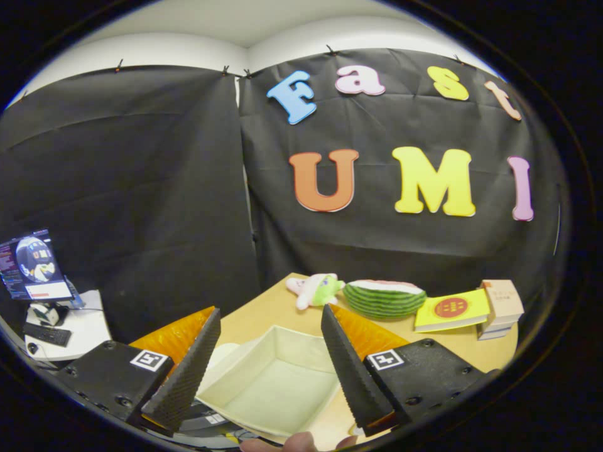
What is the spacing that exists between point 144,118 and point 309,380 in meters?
1.395

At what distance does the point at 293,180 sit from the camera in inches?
41.21

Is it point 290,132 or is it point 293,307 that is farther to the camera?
point 290,132

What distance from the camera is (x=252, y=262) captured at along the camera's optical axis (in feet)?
3.782

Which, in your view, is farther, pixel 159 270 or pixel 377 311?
pixel 159 270

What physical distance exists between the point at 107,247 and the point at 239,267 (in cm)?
72.4

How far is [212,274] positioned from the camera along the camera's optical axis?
38.73 inches

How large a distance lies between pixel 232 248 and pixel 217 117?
2.949 feet

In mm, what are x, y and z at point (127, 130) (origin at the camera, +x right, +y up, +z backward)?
(-822, 564, -628)

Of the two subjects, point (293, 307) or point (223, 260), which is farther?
point (223, 260)

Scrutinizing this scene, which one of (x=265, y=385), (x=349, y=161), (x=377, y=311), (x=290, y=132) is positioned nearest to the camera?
(x=265, y=385)

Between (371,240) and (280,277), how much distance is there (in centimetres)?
56.8

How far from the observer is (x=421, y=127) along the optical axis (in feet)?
2.292

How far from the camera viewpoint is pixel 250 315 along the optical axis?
0.688 metres

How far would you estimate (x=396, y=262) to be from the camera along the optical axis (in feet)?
2.706

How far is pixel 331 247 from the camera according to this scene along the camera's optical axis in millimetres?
964

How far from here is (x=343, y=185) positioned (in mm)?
913

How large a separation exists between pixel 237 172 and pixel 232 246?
18.92 inches

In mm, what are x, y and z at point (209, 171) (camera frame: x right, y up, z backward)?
(-474, 340, -975)

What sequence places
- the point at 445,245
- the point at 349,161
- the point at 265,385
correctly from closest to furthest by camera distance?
the point at 265,385
the point at 445,245
the point at 349,161

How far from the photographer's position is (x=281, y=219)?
1.079 meters

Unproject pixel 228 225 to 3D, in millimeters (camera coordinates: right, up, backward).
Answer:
(-389, 4, -1052)

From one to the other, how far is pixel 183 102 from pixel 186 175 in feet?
1.742
